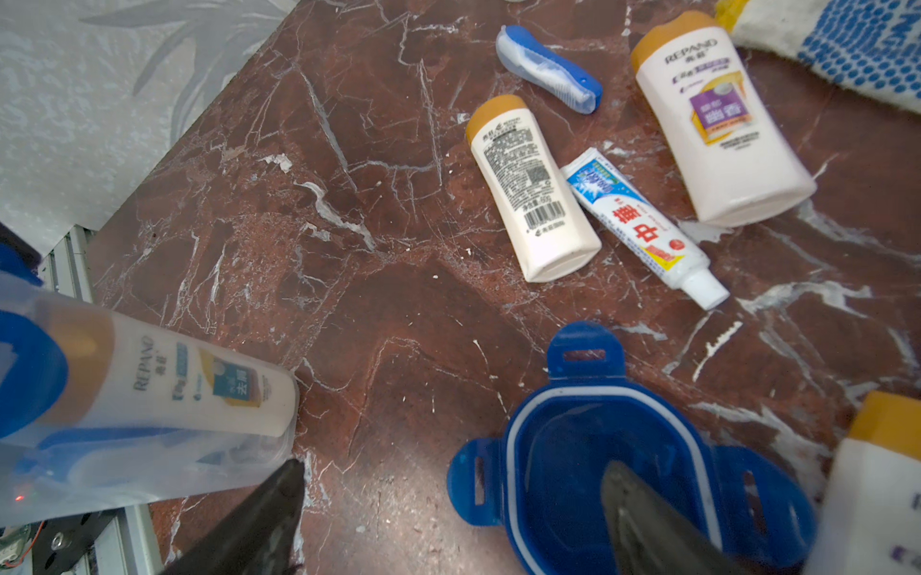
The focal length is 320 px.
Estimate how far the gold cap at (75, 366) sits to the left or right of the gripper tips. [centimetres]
13.0 left

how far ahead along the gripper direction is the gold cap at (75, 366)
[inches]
1.0

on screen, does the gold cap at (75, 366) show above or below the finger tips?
Above

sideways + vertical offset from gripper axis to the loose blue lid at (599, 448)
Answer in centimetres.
6.4 right, 3.3 down

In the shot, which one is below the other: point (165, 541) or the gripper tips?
Point (165, 541)

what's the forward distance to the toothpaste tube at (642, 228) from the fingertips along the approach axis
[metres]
0.088

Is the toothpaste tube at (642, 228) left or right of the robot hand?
right

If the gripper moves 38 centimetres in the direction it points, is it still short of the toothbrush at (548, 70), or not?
No

